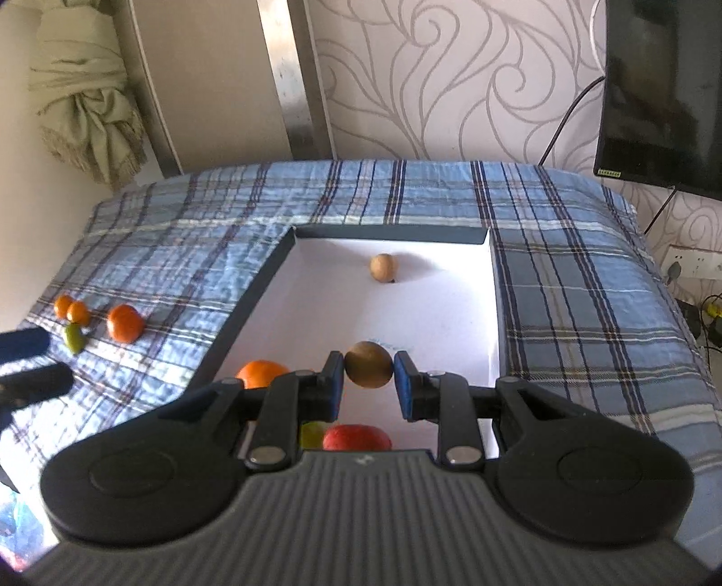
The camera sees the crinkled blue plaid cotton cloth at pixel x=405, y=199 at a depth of 38.0 cm.
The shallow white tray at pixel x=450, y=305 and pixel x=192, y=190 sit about 43.2 cm from each other.
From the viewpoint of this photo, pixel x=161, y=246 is 39.1 cm away.
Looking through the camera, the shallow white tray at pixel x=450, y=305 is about 24.6 cm away.
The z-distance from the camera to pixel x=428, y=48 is 43.0 cm.
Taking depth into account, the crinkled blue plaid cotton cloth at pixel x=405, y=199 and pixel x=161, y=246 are 32.6 cm apart.
